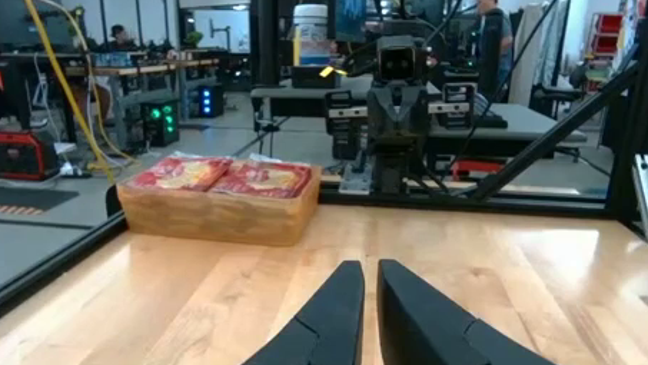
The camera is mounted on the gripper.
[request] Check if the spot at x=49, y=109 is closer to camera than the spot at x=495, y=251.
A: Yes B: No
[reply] B
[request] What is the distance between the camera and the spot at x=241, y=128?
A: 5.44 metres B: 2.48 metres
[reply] A
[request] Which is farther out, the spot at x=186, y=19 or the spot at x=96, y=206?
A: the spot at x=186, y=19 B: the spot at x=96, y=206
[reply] A
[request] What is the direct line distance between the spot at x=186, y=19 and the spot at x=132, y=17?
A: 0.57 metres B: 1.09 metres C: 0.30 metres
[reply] A
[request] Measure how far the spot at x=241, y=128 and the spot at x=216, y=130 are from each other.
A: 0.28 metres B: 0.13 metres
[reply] A
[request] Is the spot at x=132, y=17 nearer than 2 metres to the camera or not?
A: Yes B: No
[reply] B
